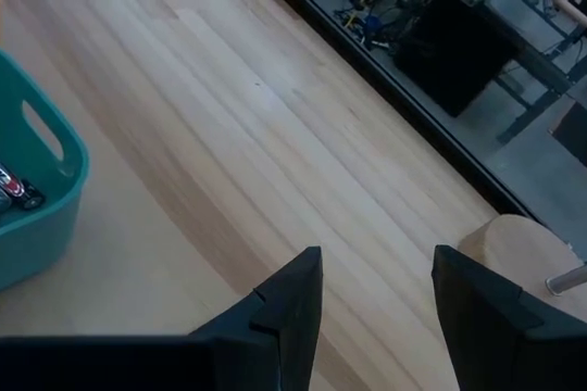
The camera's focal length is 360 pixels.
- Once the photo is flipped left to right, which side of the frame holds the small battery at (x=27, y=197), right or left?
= right
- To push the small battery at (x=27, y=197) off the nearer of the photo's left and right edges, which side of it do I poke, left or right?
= right
